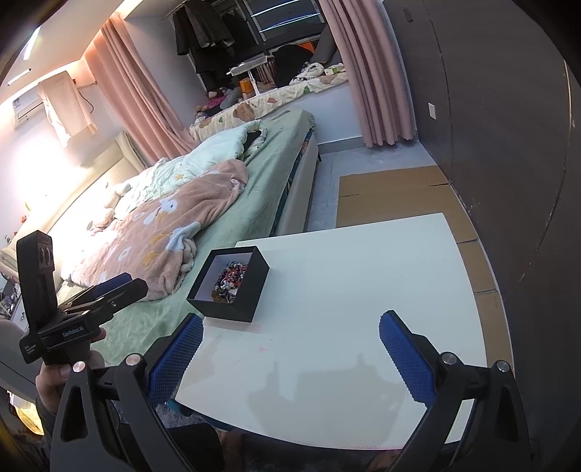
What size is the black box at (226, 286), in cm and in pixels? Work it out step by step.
Real size ~ 13.3 cm
Endpoints: (216, 318), (239, 247)
Apparent size = sqrt((239 - 216)**2 + (318 - 247)**2) = 75 px
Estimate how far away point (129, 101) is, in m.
1.399
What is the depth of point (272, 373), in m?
0.274
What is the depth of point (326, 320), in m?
0.307
